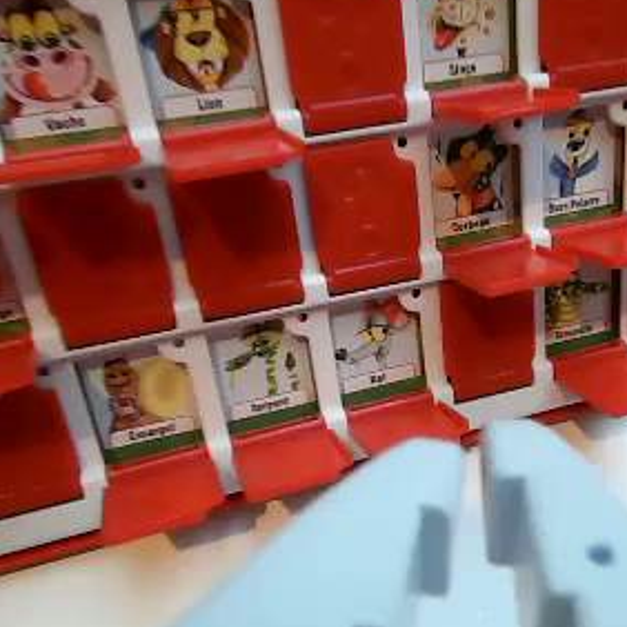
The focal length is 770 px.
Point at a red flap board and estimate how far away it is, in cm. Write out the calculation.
Position in the image: (341, 25)
Edges: (286, 45), (400, 30)
Apparent size = √((400 - 286)² + (45 - 30)²) = 115 px
Physical size ≈ 2.6 cm
Distance = focal length × physical size / apparent size = 770 × 2.6 / 115 = 17.4 cm
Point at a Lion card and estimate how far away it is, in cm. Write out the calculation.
Position in the image: (194, 27)
Edges: (143, 56), (255, 37)
Apparent size = √((255 - 143)² + (56 - 37)²) = 114 px
Physical size ≈ 2.4 cm
Distance = focal length × physical size / apparent size = 770 × 2.4 / 114 = 16.2 cm
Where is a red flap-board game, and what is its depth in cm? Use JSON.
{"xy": [70, 259], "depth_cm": 17.2}
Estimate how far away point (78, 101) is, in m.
0.164
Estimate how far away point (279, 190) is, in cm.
18.0
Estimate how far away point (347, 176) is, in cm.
18.4
